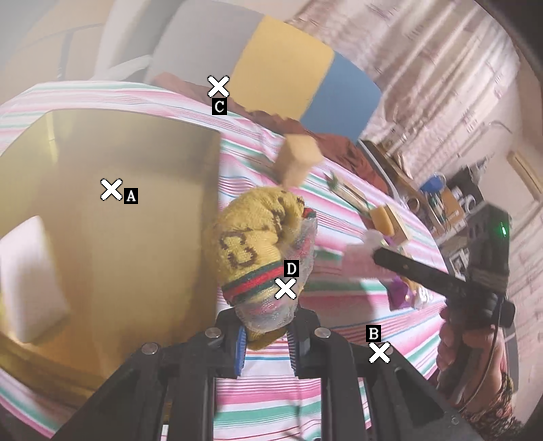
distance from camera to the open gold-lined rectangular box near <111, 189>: 0.176 meters.
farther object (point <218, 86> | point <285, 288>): Point <218, 86>.
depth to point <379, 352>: 0.063 meters.
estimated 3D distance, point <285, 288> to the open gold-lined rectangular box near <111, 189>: 0.212 meters.
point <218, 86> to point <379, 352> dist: 0.983 meters.
